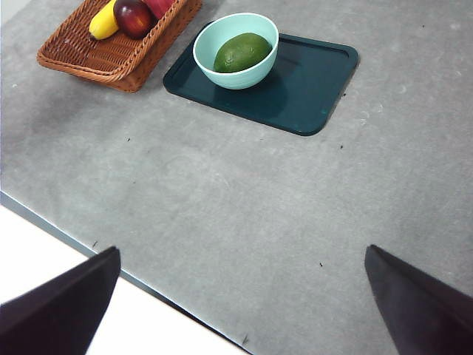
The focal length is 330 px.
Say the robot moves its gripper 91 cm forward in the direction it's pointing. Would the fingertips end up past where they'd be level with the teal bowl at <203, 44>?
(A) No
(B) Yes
B
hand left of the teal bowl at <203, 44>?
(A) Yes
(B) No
B
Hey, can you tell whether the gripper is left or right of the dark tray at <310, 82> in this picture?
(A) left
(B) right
A
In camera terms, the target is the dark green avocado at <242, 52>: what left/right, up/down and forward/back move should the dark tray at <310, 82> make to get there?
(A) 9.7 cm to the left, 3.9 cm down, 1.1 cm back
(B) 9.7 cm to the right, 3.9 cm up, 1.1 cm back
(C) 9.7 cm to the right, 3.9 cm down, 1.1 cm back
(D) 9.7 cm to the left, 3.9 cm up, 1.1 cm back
D
